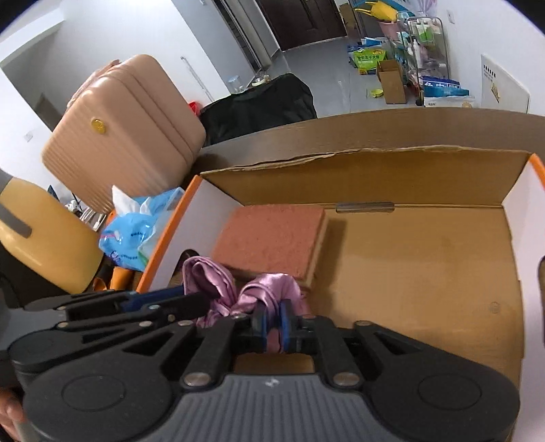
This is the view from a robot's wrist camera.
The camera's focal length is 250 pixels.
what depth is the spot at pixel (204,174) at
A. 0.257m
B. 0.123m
A.
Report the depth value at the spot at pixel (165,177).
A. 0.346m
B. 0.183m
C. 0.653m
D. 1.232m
A.
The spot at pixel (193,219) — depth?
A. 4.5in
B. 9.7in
B.
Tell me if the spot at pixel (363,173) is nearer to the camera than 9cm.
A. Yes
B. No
B.
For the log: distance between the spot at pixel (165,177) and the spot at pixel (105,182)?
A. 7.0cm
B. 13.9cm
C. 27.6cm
B.
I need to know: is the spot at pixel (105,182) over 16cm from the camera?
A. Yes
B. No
A.
